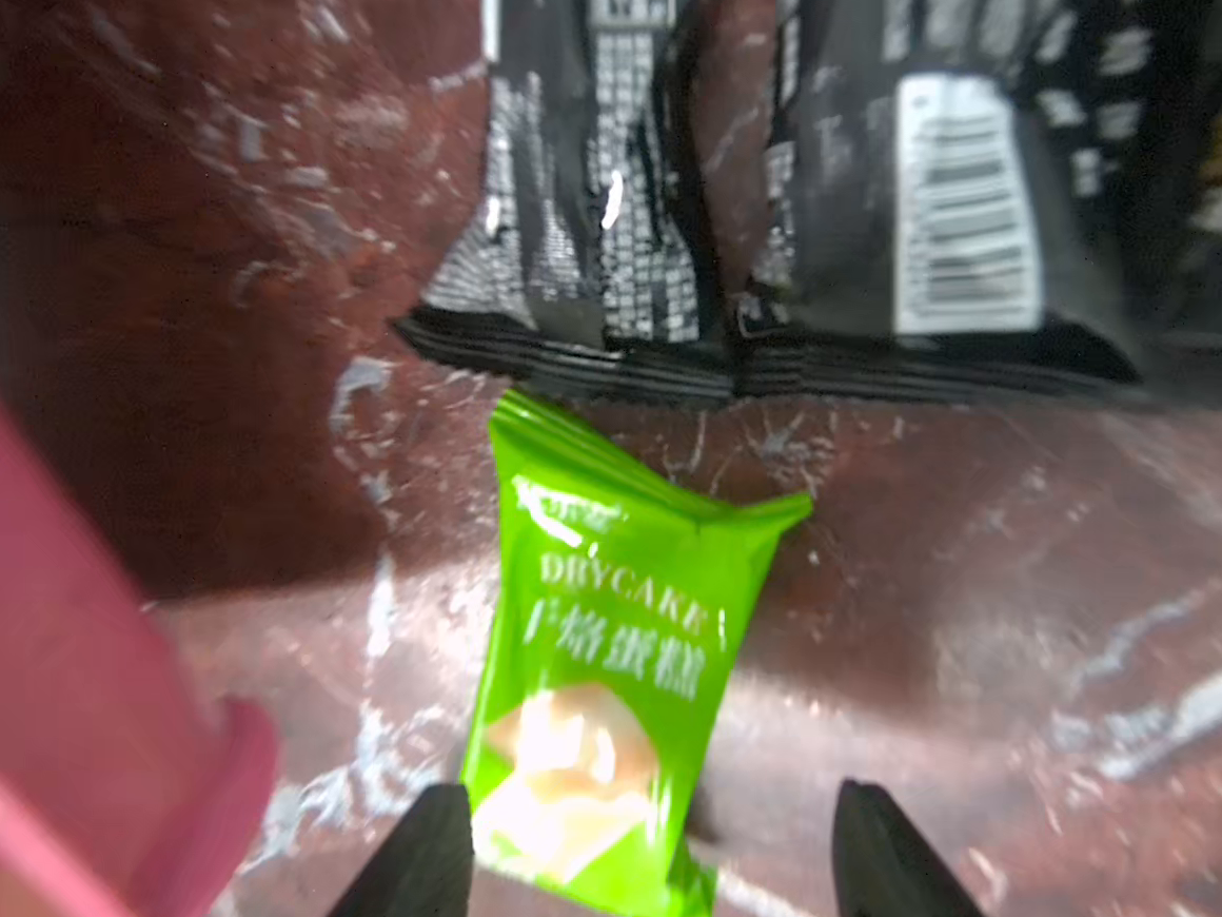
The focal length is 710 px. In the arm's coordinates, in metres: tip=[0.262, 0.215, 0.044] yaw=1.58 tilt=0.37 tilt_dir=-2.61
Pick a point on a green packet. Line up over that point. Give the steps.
Green packet: at (634, 563)
Spot straight below the gripper: (670, 756)
Gap right in the picture: about -0.006 m
Gap up in the picture: about 0.028 m
Picture right, in the arm's axes = (cos(yaw), sin(yaw)) = (cos(1.58), sin(1.58)) = (-0.009, 1.000)
Picture up, in the arm's axes = (-sin(yaw), cos(yaw)) = (-1.000, -0.009)
Move = gap right * picture right + gap up * picture up = -0.006 * (-0.009, 1.000) + 0.028 * (-1.000, -0.009) = (-0.028, -0.006) m
Target = tip + move = (0.262, 0.215) + (-0.028, -0.006) = (0.234, 0.209) m
Distance to move = sqrt((-0.028)^2 + (-0.006)^2) = 0.029 m
Lined up before moving (within 0.02 m)? 0.029 >= 0.02, so no
